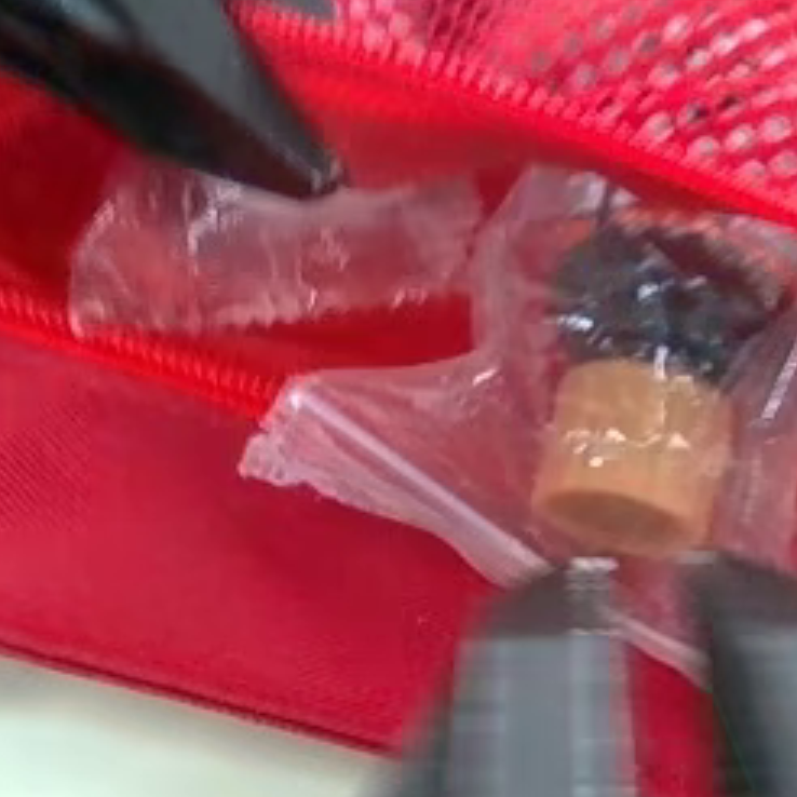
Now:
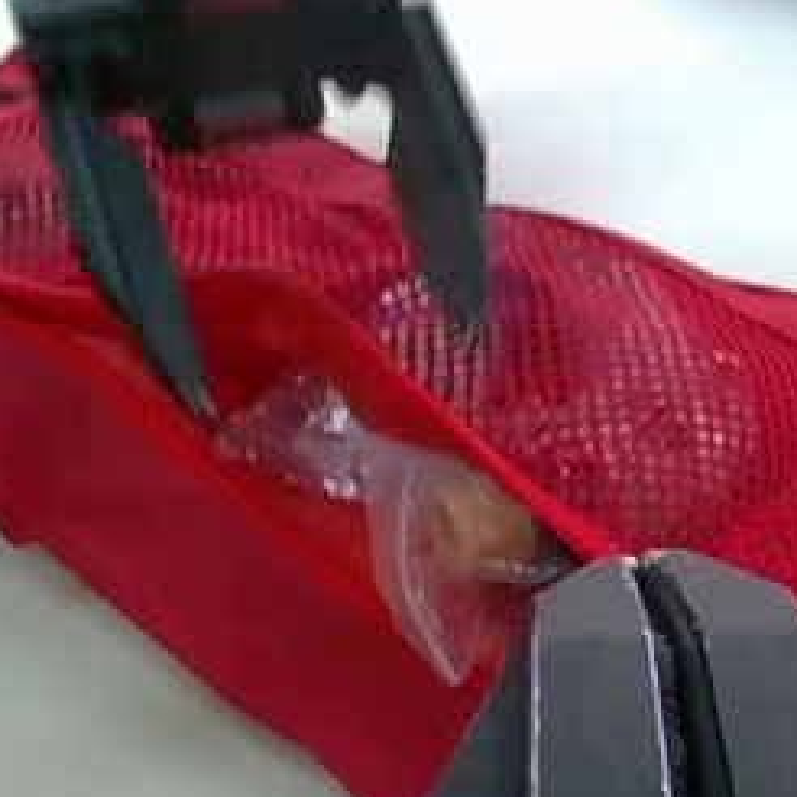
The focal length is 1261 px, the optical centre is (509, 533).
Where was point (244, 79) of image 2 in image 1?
out of view
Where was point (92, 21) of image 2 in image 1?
out of view
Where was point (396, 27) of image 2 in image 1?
out of view
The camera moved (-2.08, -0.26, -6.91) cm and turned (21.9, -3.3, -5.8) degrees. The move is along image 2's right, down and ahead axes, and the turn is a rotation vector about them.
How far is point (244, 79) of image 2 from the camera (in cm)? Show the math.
Same point in image 1: out of view, so can't triangulate
Estimated depth ≈ 25.6 cm
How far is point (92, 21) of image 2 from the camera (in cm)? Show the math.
Same point in image 1: out of view, so can't triangulate
Estimated depth ≈ 23.4 cm
